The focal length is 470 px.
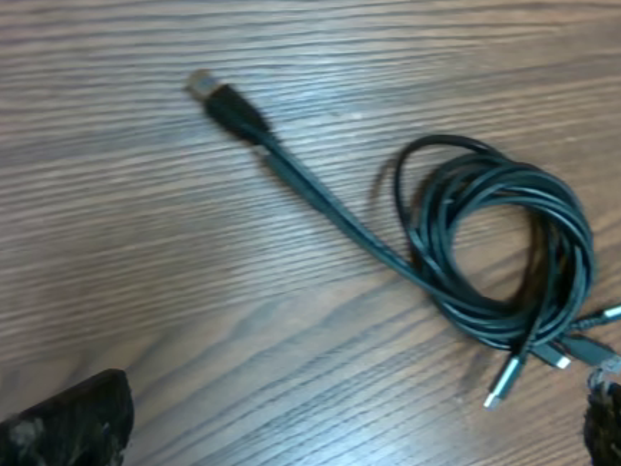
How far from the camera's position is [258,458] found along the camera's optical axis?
23.2 centimetres

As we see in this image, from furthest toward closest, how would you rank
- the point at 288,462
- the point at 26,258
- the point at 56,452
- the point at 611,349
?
the point at 611,349 → the point at 288,462 → the point at 26,258 → the point at 56,452

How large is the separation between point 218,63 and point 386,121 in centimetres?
8.4

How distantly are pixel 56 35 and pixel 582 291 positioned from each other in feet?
0.904

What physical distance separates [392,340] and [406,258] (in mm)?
43

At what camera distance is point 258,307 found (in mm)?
228

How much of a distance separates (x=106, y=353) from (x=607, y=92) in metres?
0.301

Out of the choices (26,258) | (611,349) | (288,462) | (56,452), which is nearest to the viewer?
(56,452)

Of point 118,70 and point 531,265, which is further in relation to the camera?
point 531,265

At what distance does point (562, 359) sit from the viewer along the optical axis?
0.255 m

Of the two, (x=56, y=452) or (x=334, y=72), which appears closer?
(x=56, y=452)

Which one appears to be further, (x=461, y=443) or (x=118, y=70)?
(x=461, y=443)

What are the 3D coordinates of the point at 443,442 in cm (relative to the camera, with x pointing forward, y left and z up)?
(25.0, -7.4, -11.6)

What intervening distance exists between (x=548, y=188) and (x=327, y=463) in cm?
18.1

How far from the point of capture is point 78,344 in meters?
0.216

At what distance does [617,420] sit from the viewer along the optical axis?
78mm

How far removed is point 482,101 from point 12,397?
26.2 cm

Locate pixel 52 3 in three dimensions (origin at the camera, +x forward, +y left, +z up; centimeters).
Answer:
(20.7, 10.7, 9.6)

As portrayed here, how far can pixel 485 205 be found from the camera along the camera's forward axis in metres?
0.235

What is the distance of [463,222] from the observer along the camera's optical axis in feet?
0.801

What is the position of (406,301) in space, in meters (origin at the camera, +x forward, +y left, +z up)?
(0.241, -0.051, -0.036)

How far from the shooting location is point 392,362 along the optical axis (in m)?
0.242

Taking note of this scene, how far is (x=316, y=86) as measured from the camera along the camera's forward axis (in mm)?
227
